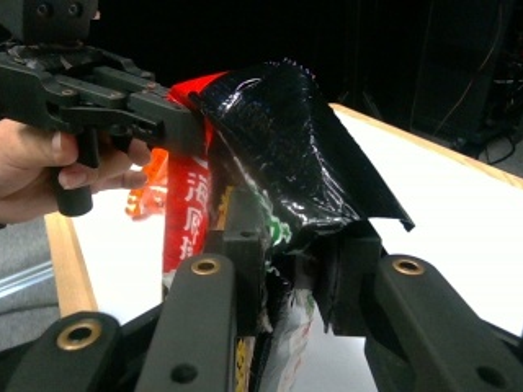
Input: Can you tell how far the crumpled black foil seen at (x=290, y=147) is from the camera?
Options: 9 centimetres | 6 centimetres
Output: 9 centimetres
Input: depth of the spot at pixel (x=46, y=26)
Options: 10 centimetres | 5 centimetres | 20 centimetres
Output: 20 centimetres
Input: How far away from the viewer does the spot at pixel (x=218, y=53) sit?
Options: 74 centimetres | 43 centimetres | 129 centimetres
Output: 129 centimetres
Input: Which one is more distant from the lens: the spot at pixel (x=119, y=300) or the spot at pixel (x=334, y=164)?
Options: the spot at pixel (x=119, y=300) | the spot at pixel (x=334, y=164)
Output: the spot at pixel (x=119, y=300)
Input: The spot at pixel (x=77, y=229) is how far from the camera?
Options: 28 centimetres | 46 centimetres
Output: 46 centimetres
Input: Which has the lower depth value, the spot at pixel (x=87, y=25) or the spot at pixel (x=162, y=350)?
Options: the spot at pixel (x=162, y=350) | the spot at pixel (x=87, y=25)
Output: the spot at pixel (x=162, y=350)
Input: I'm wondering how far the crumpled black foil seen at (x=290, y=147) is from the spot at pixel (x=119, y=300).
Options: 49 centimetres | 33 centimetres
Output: 33 centimetres
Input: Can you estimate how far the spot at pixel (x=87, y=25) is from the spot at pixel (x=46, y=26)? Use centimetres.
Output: 3 centimetres.
